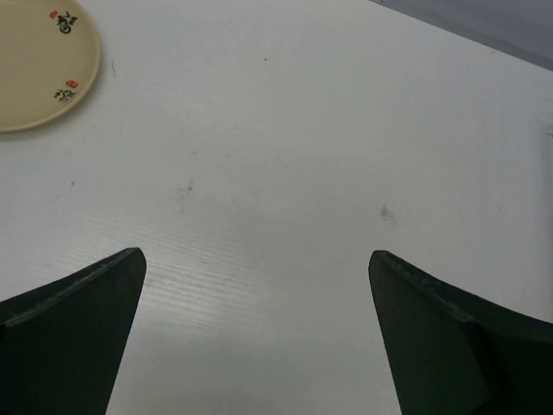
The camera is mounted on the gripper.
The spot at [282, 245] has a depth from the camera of 34 centimeters.
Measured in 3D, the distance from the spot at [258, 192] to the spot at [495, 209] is 26 centimeters.
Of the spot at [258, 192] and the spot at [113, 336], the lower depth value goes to the spot at [113, 336].
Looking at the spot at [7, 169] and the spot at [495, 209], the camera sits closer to the spot at [7, 169].
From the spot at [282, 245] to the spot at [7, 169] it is 23 centimeters.
